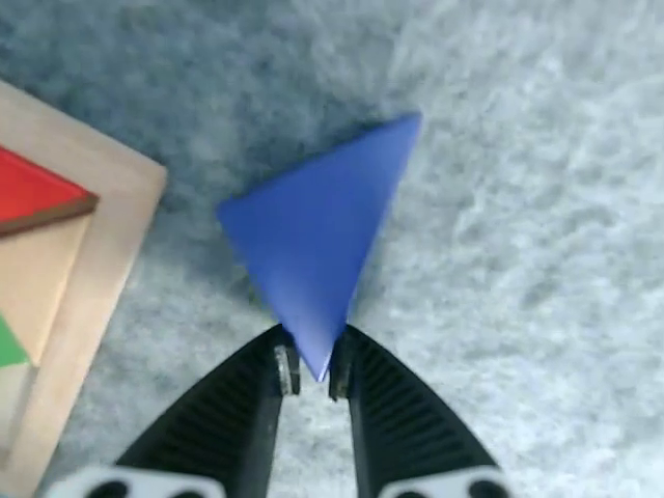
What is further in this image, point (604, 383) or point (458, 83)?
point (604, 383)

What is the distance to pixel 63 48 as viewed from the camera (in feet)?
0.316

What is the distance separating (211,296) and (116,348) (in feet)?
0.108

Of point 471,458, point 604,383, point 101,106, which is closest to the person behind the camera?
point 471,458

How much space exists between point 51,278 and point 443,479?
9.6 centimetres

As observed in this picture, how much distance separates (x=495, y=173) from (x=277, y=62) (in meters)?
0.053

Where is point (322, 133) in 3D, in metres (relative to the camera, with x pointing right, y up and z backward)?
(-0.005, 0.025, -0.102)

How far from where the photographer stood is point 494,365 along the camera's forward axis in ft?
0.415

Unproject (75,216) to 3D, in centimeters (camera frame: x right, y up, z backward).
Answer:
(-5.9, 0.7, -10.3)

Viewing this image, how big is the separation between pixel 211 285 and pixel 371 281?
41 millimetres

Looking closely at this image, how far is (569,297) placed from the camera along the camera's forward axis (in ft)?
0.383

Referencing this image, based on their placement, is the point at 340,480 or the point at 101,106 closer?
the point at 101,106

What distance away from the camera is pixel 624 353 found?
12.3cm

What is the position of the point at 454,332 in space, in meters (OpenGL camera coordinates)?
(0.029, -0.022, -0.122)

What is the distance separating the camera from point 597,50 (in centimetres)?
9.3

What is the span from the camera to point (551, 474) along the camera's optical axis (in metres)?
0.143

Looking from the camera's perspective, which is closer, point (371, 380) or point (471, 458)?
point (471, 458)

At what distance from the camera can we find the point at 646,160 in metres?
0.102

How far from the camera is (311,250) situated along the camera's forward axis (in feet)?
0.341

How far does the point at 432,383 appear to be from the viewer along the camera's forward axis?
0.426 ft

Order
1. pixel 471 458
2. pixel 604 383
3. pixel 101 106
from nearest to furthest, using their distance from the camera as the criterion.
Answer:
pixel 471 458, pixel 101 106, pixel 604 383

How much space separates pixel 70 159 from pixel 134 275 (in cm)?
3.3

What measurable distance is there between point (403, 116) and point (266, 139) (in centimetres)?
3.0
